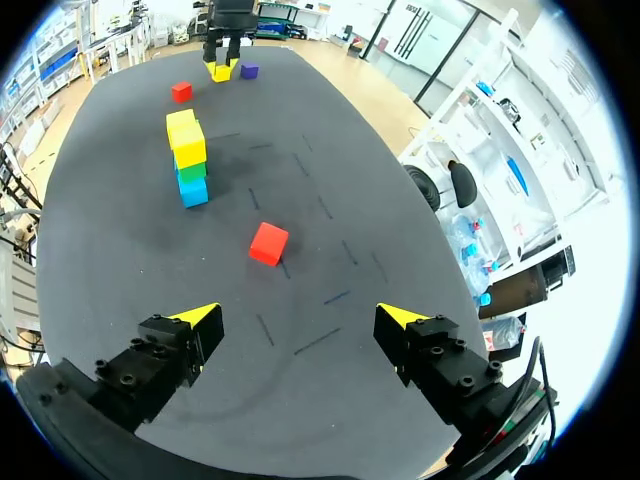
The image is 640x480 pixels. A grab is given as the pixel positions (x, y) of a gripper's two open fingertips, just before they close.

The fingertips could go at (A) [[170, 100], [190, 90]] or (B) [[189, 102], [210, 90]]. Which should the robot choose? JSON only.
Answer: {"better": "A", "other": "misses"}

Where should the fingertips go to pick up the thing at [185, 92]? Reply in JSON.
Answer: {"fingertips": [[170, 95], [194, 96]]}

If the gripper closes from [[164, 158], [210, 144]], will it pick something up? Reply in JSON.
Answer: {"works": true}

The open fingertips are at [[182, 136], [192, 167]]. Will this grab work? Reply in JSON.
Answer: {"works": false, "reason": "finger_hits_object"}

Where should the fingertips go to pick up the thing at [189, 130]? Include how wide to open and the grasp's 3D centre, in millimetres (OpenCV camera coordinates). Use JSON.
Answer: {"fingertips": [[162, 157], [211, 143]], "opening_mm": 56, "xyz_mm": [-125, -87, 184]}

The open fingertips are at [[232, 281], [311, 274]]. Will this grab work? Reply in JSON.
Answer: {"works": false, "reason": "misses"}

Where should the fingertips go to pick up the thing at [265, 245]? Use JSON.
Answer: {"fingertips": [[245, 238], [290, 257]]}

